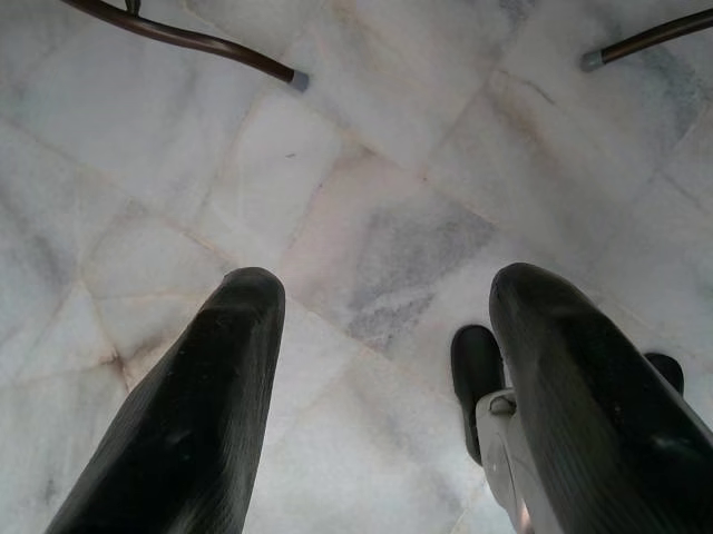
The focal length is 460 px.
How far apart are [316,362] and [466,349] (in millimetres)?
214

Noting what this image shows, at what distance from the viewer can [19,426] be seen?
683mm

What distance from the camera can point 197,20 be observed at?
701mm

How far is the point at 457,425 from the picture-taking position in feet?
2.11

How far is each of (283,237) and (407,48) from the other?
0.34 meters

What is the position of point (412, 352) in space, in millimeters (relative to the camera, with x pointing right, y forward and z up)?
(72, 653, -123)

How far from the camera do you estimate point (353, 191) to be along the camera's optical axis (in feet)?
2.20

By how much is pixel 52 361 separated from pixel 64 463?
156mm

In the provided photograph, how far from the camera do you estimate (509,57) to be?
2.189 ft

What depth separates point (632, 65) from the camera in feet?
2.15

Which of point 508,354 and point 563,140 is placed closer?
point 508,354

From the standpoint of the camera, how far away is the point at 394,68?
677 millimetres

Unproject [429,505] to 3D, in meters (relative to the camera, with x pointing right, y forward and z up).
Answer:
(0.095, 0.640, -0.340)

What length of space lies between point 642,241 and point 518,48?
33.5 centimetres

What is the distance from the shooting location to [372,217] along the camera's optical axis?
66.6 cm

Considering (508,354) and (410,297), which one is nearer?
(508,354)

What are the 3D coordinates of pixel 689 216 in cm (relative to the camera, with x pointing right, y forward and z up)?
(46.4, 63.9, 7.3)

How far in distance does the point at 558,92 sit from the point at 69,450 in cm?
90.7

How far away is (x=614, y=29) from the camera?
2.163 ft

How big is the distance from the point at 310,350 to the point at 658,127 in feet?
1.97
